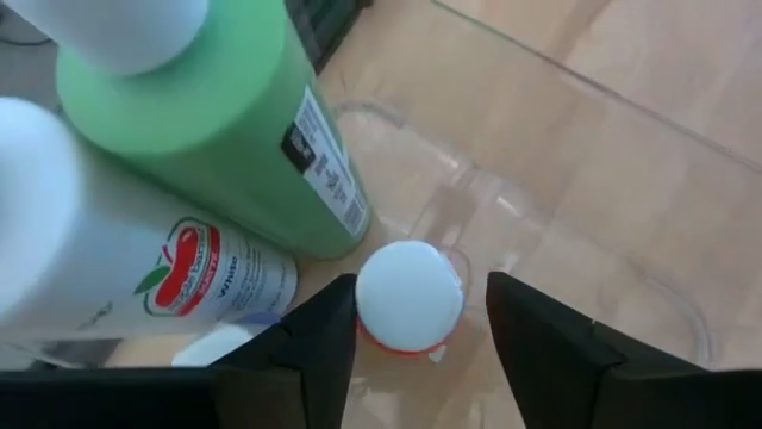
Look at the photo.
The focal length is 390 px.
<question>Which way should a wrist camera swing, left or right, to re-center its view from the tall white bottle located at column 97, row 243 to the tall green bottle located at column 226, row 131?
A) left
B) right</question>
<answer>B)</answer>
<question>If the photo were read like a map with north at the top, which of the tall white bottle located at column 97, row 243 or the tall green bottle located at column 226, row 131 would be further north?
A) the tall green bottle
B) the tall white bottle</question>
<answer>A)</answer>
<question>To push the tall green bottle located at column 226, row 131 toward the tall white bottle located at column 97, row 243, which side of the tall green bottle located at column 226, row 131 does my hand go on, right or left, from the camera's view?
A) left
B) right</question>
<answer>B)</answer>
